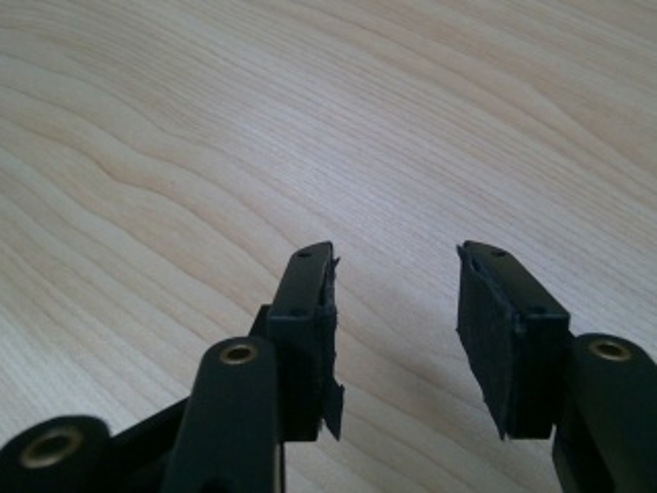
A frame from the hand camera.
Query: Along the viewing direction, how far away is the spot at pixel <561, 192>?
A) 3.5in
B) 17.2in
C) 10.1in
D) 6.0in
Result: D)
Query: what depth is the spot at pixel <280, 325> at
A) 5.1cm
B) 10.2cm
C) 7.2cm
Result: C)
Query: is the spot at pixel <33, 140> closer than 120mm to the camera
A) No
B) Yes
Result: A)
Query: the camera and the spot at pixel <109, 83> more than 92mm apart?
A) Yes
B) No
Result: A)
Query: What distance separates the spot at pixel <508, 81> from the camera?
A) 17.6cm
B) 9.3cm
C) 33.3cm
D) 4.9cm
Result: A)
